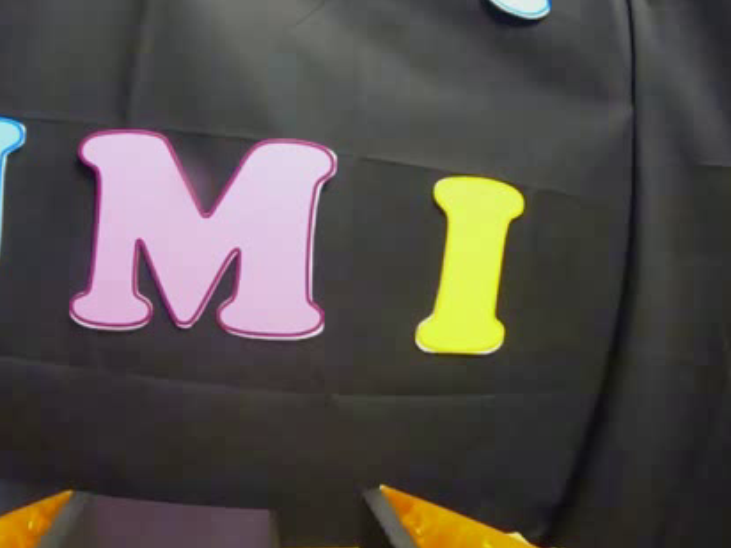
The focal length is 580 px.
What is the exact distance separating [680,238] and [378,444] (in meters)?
0.681

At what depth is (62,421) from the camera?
2.417 feet

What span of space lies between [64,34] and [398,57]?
20.54 inches

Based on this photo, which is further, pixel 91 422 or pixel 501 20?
pixel 501 20

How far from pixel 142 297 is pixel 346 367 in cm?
32.3

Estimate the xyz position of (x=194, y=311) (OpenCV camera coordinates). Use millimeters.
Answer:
(-238, 61, 789)

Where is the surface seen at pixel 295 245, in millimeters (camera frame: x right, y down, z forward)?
(-99, -46, 828)

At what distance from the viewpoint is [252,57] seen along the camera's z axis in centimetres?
79.8

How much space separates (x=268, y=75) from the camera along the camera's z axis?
80.7 cm

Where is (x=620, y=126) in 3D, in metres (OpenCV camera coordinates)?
(0.510, -0.314, 1.025)

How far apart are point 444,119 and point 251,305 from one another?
17.81 inches

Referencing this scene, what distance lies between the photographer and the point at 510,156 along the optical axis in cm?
94.0

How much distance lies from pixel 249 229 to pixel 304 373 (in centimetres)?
25.4

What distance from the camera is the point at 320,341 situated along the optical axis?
0.847 meters

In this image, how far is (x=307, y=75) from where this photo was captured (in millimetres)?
827

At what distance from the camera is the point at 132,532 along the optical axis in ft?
1.390

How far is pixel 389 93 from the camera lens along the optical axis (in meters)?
0.869

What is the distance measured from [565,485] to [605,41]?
0.986m

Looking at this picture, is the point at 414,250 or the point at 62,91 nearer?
the point at 62,91

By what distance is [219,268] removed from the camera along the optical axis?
79.7 cm
